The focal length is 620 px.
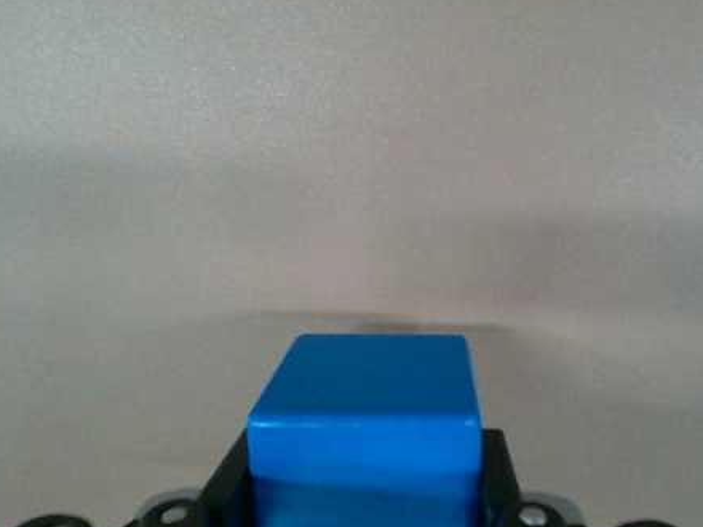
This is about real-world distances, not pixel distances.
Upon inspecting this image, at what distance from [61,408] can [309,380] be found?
0.124m

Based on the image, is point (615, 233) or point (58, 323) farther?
point (58, 323)

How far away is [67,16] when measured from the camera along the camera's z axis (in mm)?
206

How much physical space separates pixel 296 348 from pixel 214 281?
0.190 feet

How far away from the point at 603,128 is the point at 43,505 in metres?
0.235

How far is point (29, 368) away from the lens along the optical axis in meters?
0.229

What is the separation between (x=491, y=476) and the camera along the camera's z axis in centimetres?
13.2

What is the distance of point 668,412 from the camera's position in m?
0.201

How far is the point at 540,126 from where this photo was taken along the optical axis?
0.191m

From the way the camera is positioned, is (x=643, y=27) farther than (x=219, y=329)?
No

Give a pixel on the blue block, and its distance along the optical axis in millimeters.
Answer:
[365, 476], 132 millimeters

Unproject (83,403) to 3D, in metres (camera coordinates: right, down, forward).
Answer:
(-0.093, 0.049, 0.228)

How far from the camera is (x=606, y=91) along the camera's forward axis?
0.187 meters

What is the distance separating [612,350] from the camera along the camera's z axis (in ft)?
0.656

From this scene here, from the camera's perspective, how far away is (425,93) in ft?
0.638

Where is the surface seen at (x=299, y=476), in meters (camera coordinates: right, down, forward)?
(-0.011, 0.045, 0.133)

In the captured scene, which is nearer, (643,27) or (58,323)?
(643,27)

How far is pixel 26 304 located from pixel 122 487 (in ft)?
0.239
